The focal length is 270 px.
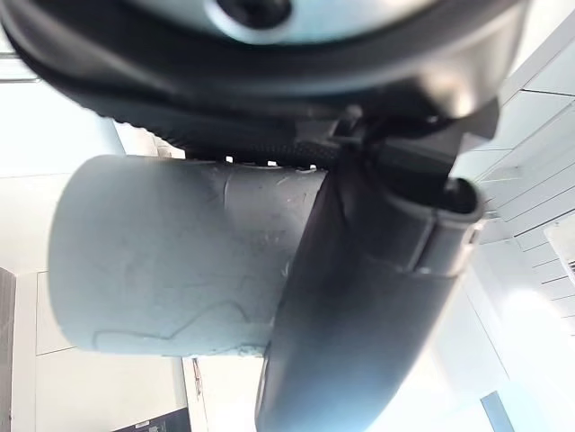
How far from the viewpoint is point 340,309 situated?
0.069 meters

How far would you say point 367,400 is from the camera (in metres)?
0.079

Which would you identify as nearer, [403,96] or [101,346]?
[403,96]

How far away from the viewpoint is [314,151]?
0.084 m

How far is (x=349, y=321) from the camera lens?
0.227ft

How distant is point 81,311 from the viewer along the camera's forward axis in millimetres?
90

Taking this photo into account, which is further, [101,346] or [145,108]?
[101,346]

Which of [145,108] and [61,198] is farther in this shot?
[61,198]

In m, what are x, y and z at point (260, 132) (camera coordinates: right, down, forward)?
(-0.009, -0.022, 0.065)

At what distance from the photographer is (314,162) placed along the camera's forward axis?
0.329ft

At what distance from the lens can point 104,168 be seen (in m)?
0.099

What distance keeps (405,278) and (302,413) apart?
0.054 metres

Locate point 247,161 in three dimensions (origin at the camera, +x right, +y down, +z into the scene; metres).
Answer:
(-0.020, -0.024, 0.103)

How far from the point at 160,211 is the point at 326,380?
3.01 inches

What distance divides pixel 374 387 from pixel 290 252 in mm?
46

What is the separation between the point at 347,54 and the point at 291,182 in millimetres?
53

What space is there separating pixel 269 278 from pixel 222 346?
28mm

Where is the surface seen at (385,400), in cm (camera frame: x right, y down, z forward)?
(2.5, 5.0, 7.9)

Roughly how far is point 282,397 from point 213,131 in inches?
3.12

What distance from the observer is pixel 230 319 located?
0.090 metres

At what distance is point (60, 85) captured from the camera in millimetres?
61
